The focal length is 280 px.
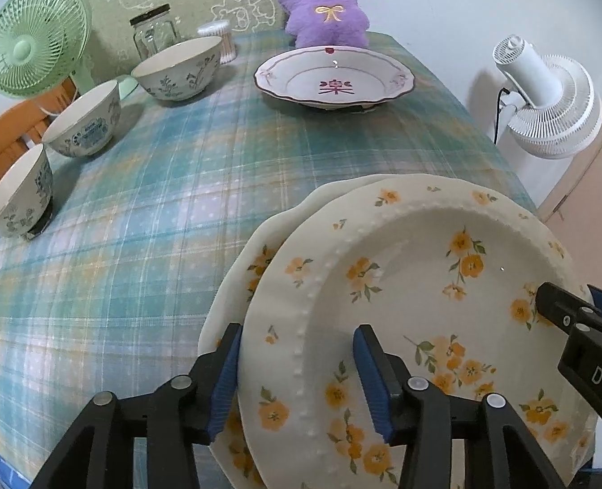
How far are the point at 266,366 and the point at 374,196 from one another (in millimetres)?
99

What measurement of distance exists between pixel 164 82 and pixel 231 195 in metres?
0.190

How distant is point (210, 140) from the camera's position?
25.5 cm

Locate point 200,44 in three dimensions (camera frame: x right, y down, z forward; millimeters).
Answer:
(-142, -288, 298)

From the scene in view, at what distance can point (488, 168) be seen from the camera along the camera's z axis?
21.1 cm

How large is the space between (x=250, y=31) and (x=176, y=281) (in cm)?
53.7

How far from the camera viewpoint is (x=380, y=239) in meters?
0.135

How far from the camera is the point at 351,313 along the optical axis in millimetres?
126

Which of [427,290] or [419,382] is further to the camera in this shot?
[427,290]

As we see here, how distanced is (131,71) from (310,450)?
0.724 meters

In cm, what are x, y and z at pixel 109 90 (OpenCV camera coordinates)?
(-25.8, -21.3, 26.3)

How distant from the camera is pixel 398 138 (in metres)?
0.235

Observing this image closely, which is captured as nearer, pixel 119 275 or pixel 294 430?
pixel 294 430

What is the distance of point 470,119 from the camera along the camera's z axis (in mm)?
256

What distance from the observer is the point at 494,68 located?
480 mm

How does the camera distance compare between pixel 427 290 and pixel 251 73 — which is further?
pixel 251 73

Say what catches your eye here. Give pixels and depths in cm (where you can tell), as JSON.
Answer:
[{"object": "green fan", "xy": [35, 57]}, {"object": "plaid-clothed table", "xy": [152, 224], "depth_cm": 20.4}, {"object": "top plate", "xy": [422, 304], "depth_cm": 13.4}]

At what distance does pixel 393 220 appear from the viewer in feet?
0.444
